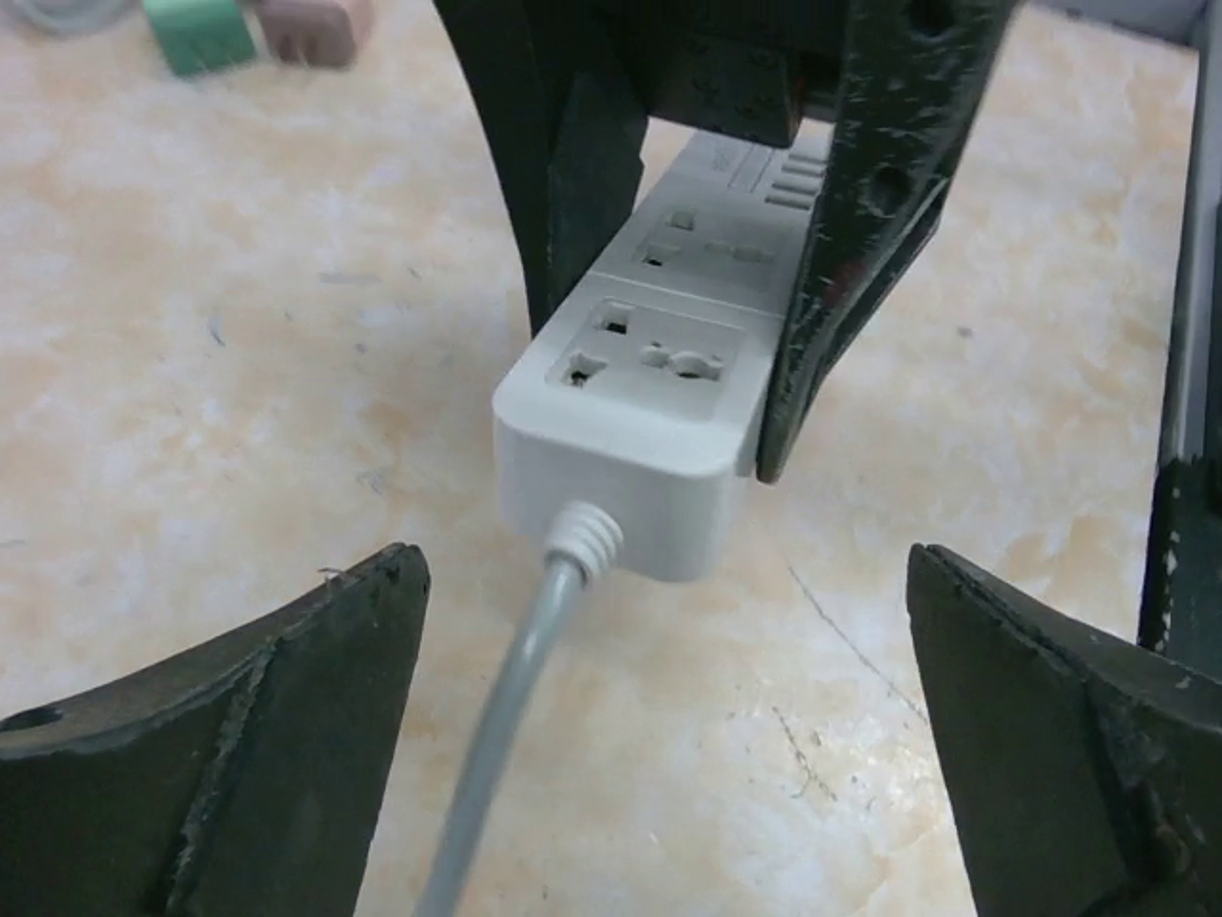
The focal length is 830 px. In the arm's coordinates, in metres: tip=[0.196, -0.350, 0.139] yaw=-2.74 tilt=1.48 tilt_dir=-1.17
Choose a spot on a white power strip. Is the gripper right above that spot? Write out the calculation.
White power strip: pixel (631, 390)
Going straight down, the gripper lands at: (651, 755)
Error right in the image ≈ -0.007 m
Error up in the image ≈ 0.035 m
Image right, in the arm's axes = (cos(yaw), sin(yaw)) = (cos(-2.74), sin(-2.74)) = (-0.920, -0.391)
Image up, in the arm's axes = (-sin(yaw), cos(yaw)) = (0.391, -0.920)
Move = error right × image right + error up × image up = -0.007 × (-0.920, -0.391) + 0.035 × (0.391, -0.920) = (0.020, -0.029) m
Goal = tip + move = (0.196, -0.350) + (0.020, -0.029) = (0.216, -0.379) m
Distance to move = √(0.020² + (-0.029)²) = 0.035 m
Lined up (within 0.02 m)? 0.035 ≥ 0.02, so no
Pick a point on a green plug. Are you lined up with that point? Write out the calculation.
Green plug: pixel (203, 46)
Going straight down, the gripper lands at: (651, 755)
Error right in the image ≈ -0.224 m
Error up in the image ≈ 0.323 m
Image right, in the arm's axes = (cos(yaw), sin(yaw)) = (cos(-2.74), sin(-2.74)) = (-0.920, -0.391)
Image up, in the arm's axes = (-sin(yaw), cos(yaw)) = (0.391, -0.920)
Move = error right × image right + error up × image up = -0.224 × (-0.920, -0.391) + 0.323 × (0.391, -0.920) = (0.332, -0.210) m
Goal = tip + move = (0.196, -0.350) + (0.332, -0.210) = (0.528, -0.560) m
Distance to move = √(0.332² + (-0.210)²) = 0.393 m
Lined up (within 0.02 m)? 0.393 ≥ 0.02, so no
